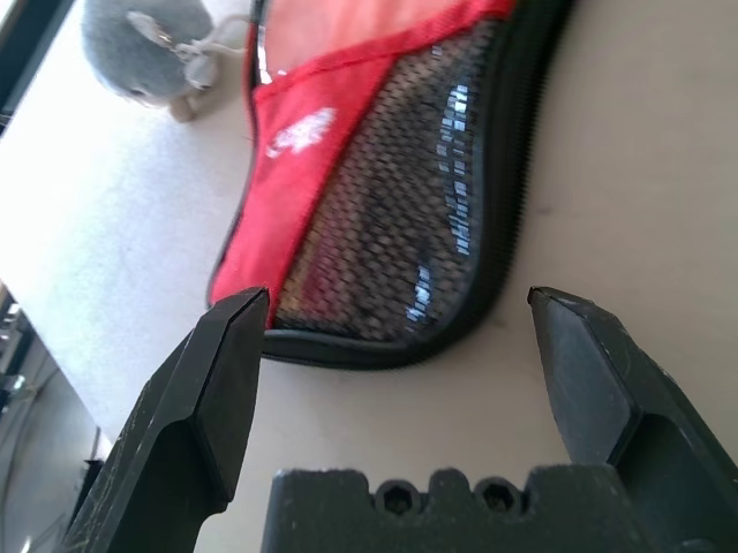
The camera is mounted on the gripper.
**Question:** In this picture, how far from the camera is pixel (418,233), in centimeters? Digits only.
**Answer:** 13.8

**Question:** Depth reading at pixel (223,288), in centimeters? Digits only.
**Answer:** 17.4

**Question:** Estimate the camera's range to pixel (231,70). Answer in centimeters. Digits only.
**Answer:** 26.6

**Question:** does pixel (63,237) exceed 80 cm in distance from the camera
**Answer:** No.

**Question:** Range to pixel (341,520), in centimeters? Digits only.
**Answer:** 5.8

